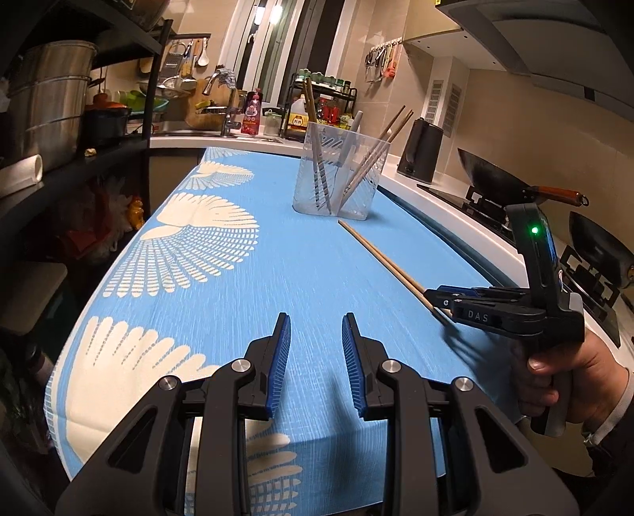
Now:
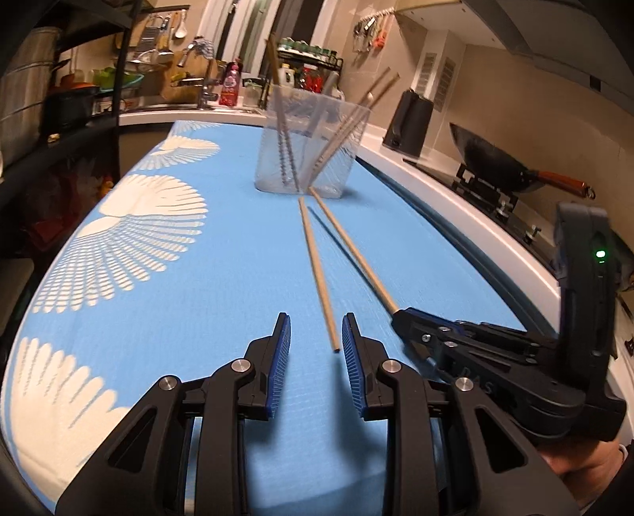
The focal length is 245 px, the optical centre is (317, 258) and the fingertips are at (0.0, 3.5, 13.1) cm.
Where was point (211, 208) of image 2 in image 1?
[261, 225]
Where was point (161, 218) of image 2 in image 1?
[220, 230]
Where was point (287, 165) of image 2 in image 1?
[321, 192]
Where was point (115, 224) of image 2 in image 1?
[177, 231]
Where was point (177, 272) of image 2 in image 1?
[244, 272]
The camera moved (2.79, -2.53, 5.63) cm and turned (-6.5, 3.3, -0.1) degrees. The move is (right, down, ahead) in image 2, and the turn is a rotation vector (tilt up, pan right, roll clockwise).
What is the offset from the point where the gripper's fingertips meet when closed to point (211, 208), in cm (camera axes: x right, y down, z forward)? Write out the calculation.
Match in image 1: (261, 225)
Lens distortion: too large to triangulate
Depth ≈ 26.4 cm
Right of the camera ≈ -12.5 cm
Down from the camera ≈ -5.8 cm
Offset = (right, down, depth) − fingertips = (-12.5, -5.8, 26.4) − (0.0, 3.5, 13.1) = (-12.5, -9.3, 13.3) cm
Between the fingers? no
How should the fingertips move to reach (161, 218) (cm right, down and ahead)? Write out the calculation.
Match in image 1: (220, 230)
Lens distortion: too large to triangulate
Depth ≈ 22.3 cm
Right of the camera ≈ -16.8 cm
Down from the camera ≈ -4.3 cm
Offset = (right, down, depth) − fingertips = (-16.8, -4.3, 22.3) − (0.0, 3.5, 13.1) = (-16.8, -7.8, 9.2) cm
Between the fingers? no
